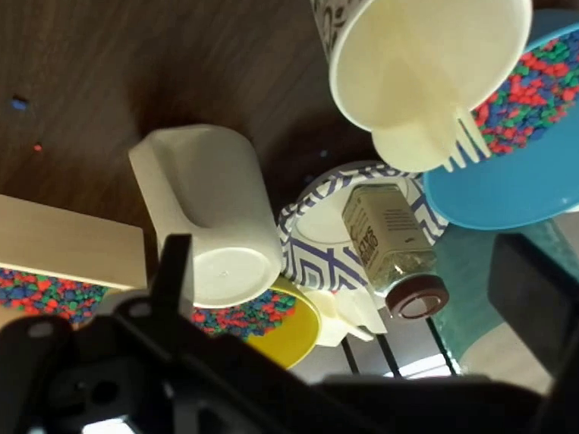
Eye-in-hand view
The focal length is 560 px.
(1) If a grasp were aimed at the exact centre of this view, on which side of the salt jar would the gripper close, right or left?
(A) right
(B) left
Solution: (B) left
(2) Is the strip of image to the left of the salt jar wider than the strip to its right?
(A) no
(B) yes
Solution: (B) yes
